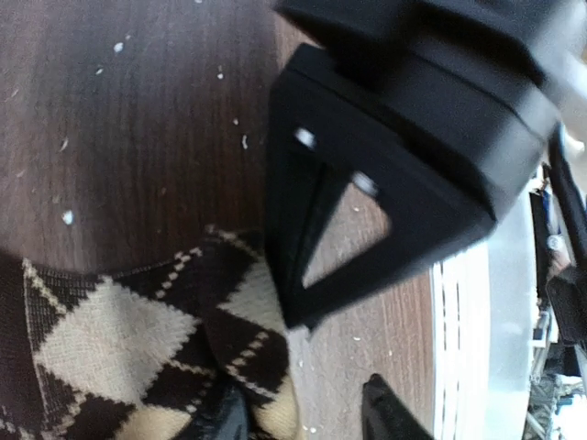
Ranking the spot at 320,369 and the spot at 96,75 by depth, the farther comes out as the spot at 320,369.
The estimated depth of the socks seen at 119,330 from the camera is 7.7 cm.
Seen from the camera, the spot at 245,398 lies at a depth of 8.3 cm.
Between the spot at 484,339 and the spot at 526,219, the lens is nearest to the spot at 484,339.
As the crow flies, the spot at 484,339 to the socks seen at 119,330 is 32.8 cm.
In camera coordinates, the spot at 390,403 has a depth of 7.3 cm.
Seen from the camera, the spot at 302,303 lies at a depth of 9.2 cm.
